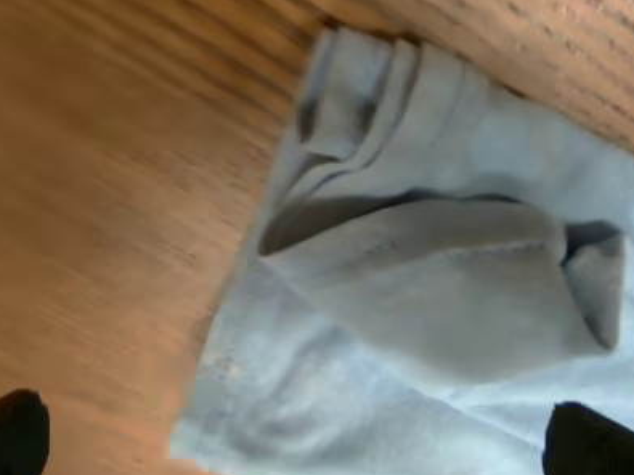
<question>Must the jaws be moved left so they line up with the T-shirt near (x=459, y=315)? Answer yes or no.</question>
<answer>No</answer>
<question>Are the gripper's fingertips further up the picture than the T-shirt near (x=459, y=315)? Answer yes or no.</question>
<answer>No</answer>
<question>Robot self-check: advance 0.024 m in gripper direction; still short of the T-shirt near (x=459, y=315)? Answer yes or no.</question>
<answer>Yes</answer>
